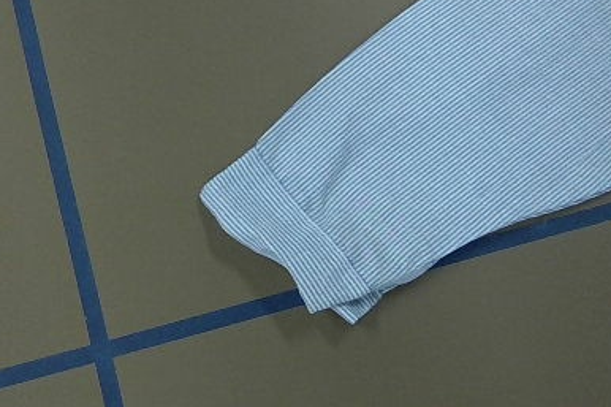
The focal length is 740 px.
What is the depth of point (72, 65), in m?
0.437
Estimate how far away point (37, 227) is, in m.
0.423
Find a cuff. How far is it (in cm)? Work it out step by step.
Position in the image: (252, 206)
Edge pixels: (223, 171), (340, 307)
Size in the image = √((340 - 223)² + (307 - 171)²) = 179 px
Physical size ≈ 10.2 cm
Distance from the camera = focal length · physical size / size in the image = 740 · 10.2 / 179 = 42.2 cm
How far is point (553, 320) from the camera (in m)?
0.432
